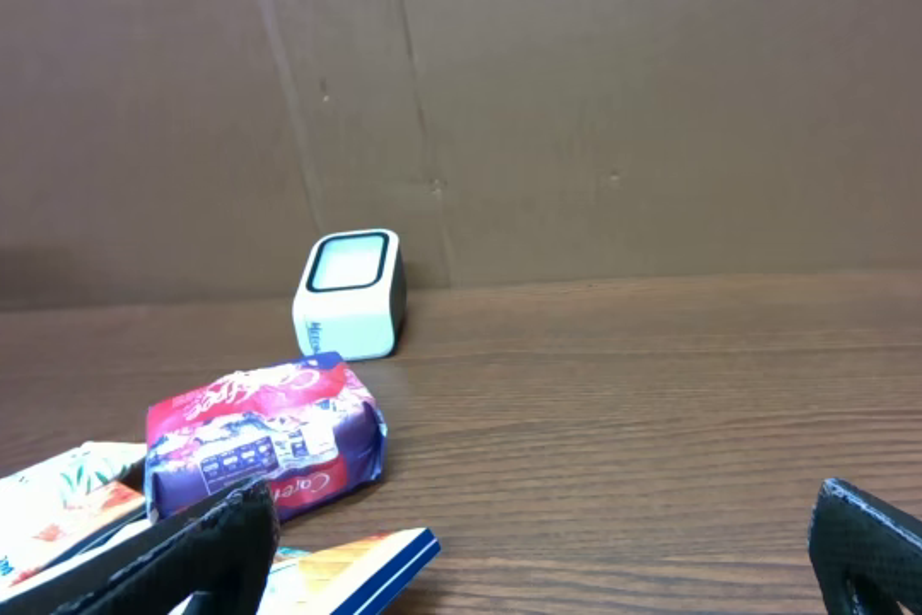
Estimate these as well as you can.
With the gripper as reference, the snack bag at x=280, y=424 sits to the left.
Depth-wise, along the approach, the snack bag at x=280, y=424 lies in front of the fingers by 19.3 centimeters.
